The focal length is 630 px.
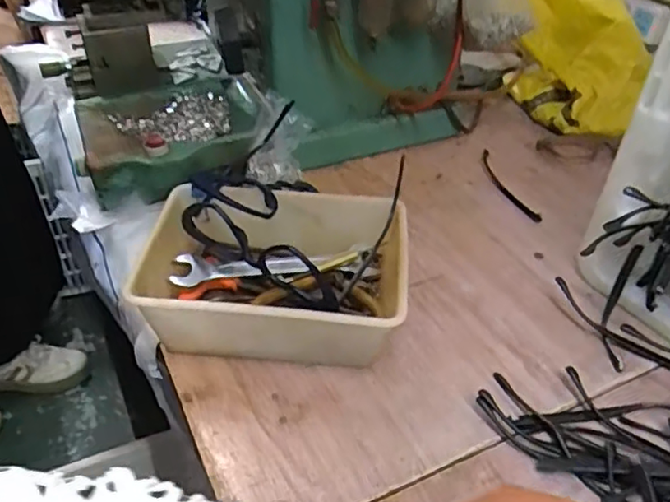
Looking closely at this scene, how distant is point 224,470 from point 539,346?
262 mm

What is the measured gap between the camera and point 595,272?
55.2 cm

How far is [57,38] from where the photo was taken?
96.7 cm

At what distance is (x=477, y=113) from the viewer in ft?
2.660

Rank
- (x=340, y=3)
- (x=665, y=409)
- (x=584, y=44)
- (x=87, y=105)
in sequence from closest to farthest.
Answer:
(x=665, y=409)
(x=340, y=3)
(x=87, y=105)
(x=584, y=44)

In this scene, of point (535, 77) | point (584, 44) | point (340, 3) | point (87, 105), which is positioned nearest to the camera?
point (340, 3)

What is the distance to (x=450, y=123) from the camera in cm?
74.8

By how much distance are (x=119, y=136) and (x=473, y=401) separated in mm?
446

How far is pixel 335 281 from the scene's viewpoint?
0.525 m

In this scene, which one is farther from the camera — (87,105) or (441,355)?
(87,105)

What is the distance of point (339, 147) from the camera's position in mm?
709

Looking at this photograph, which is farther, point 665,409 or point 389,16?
point 389,16

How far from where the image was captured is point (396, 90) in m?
0.694

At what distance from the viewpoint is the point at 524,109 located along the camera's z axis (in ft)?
2.648

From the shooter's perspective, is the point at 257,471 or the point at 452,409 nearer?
the point at 257,471

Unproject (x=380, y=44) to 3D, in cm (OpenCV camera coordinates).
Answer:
(4.5, -20.7, 62.8)

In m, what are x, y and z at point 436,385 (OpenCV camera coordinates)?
(0.077, 0.102, 0.473)

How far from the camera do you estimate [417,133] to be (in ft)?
2.418

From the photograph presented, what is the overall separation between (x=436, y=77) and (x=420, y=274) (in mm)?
251

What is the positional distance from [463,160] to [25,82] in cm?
63.7

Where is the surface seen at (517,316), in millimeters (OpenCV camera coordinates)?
(153, 55, 528)

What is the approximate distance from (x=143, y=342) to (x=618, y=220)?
1.272 ft

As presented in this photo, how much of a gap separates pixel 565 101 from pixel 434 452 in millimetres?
515
